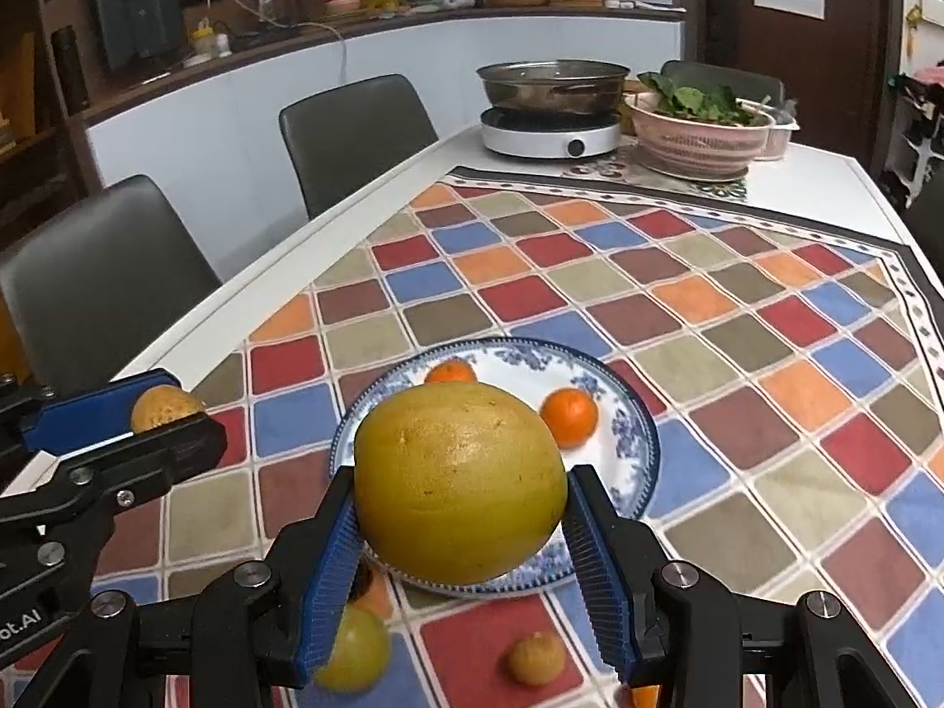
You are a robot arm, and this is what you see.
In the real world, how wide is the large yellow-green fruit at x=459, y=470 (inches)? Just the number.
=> 1.8
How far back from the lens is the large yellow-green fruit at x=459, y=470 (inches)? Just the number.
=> 3.8
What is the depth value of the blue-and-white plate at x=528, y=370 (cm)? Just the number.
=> 39.0
